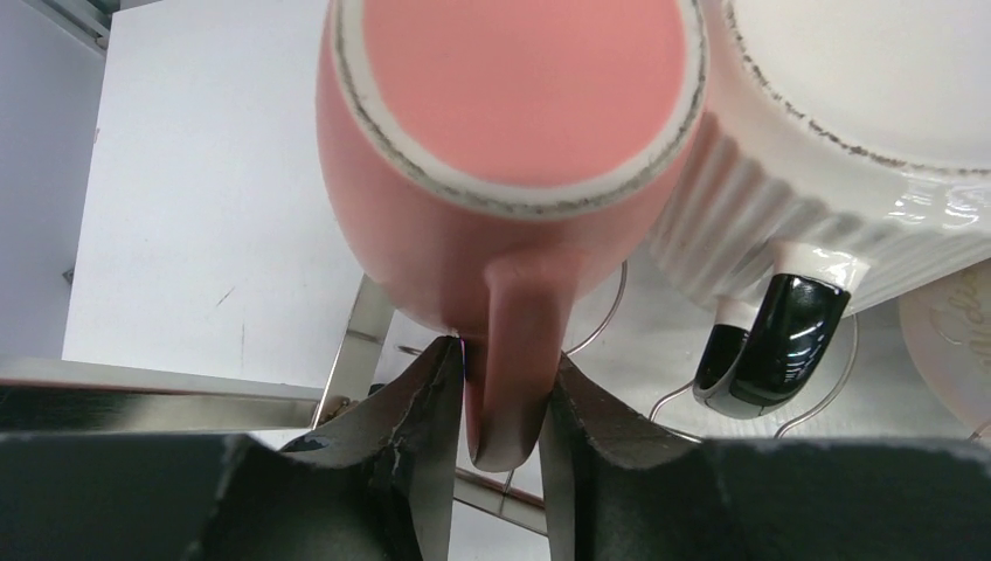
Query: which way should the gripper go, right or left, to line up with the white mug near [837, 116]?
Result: right
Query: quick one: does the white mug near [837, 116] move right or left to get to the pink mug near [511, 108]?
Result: left
